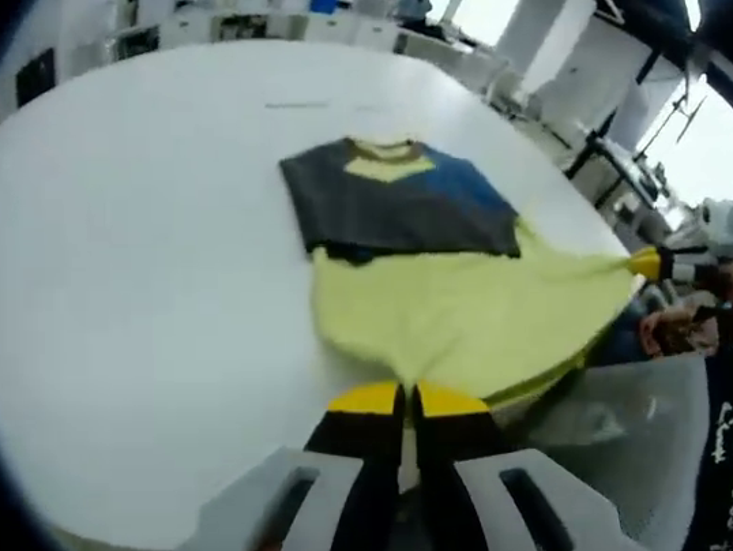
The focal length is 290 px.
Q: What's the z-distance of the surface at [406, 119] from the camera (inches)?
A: 20.8 in
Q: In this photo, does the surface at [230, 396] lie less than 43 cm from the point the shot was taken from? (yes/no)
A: yes
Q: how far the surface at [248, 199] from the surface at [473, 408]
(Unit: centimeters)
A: 30.1 cm
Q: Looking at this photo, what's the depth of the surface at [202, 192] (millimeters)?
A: 290 mm
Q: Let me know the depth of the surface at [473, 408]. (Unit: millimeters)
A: 88 mm
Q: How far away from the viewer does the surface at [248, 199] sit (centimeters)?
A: 30.0 cm
